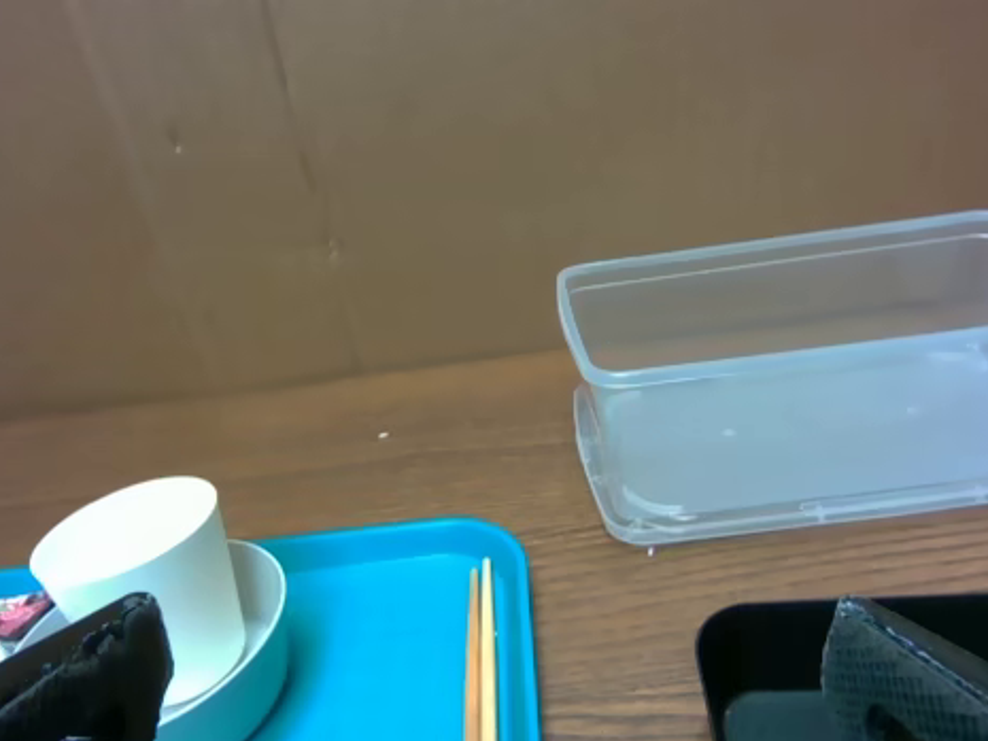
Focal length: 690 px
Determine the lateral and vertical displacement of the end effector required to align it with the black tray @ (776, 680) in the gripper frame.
right 116 millimeters / down 159 millimeters
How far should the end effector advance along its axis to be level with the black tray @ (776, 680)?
134 millimeters
